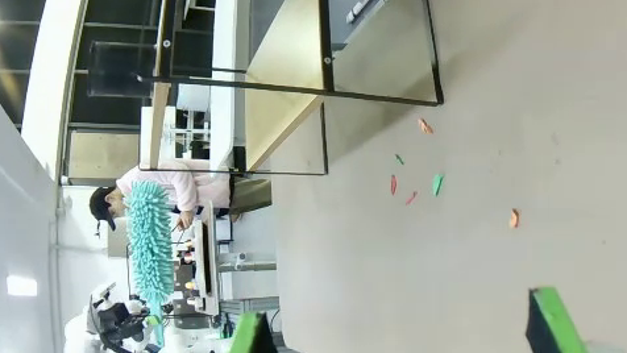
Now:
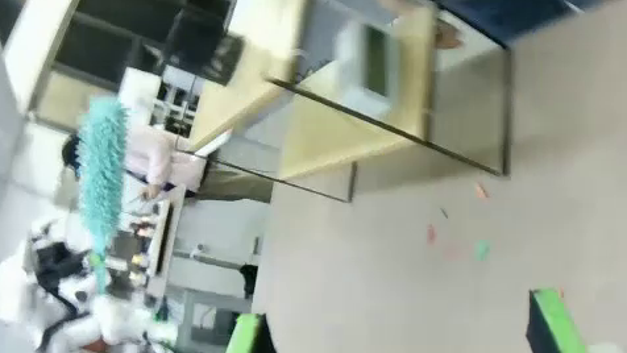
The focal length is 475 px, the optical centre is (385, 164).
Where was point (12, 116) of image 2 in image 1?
[47, 187]
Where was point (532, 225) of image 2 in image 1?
[476, 148]
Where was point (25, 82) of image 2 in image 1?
[49, 151]
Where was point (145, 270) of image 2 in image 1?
[198, 293]
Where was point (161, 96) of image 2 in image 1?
[181, 124]
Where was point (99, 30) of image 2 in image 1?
[104, 81]
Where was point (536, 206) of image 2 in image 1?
[475, 125]
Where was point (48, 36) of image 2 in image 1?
[57, 100]
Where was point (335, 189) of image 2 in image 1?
[314, 165]
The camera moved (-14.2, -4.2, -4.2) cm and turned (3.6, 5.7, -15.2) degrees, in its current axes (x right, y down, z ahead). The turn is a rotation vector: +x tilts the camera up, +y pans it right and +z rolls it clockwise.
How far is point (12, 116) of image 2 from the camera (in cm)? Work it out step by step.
Same point in image 1: (47, 187)
Lens distortion: too large to triangulate
Estimated depth ≈ 409.9 cm
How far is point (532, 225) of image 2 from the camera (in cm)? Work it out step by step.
Same point in image 1: (476, 148)
Lens distortion: too large to triangulate
Estimated depth ≈ 58.9 cm
